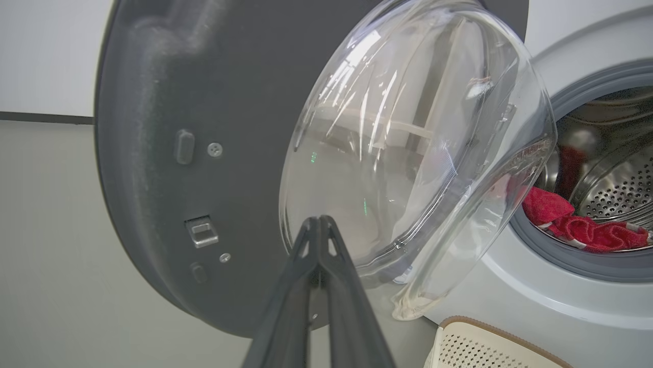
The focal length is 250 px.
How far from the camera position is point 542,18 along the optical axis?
11.63 inches

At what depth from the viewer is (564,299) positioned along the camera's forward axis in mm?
399

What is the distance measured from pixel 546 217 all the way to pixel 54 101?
1.641 metres

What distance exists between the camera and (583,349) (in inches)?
15.60

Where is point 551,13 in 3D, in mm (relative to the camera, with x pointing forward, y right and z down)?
(288, 278, -206)

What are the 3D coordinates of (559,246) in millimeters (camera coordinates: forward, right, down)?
(388, 377, 108)

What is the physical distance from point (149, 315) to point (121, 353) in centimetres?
7.7

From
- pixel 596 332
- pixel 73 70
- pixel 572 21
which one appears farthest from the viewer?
pixel 73 70

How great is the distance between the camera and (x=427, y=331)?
54.3cm

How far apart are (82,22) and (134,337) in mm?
1025

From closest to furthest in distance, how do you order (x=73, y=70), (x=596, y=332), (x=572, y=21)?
(x=572, y=21) → (x=596, y=332) → (x=73, y=70)

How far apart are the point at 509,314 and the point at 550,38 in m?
0.465

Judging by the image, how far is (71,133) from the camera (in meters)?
1.006

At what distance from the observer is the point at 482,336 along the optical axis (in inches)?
17.85

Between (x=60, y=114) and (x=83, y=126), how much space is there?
0.094 metres

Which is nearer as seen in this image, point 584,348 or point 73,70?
point 584,348

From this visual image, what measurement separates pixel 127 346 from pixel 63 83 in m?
1.073

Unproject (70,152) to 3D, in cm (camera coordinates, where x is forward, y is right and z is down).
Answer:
(88.9, -96.8, -10.1)

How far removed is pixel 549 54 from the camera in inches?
12.35

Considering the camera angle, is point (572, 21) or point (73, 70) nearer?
point (572, 21)

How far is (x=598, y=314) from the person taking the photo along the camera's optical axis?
0.372 m

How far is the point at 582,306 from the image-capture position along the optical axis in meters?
0.386

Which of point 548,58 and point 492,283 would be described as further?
point 492,283
